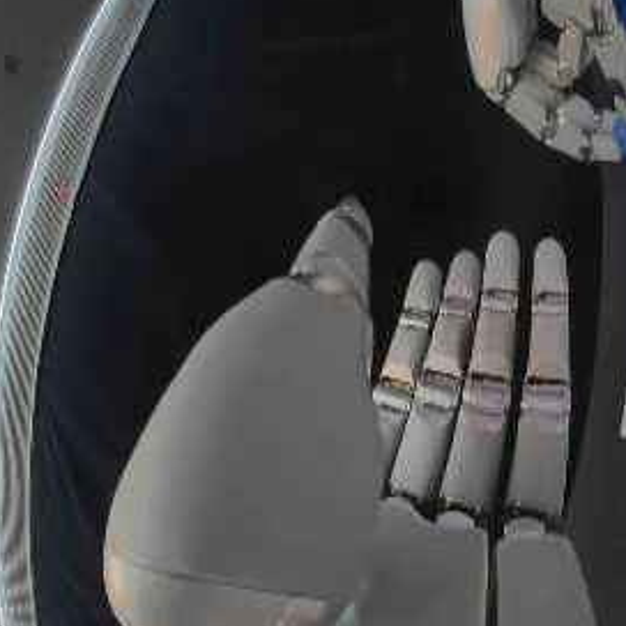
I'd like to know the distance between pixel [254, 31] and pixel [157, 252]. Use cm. About 56.1 cm.
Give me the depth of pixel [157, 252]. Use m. Looks like 0.719 m.
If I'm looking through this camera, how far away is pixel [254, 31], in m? It's roughly 0.746 m from the lens.
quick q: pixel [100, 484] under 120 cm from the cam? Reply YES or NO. YES
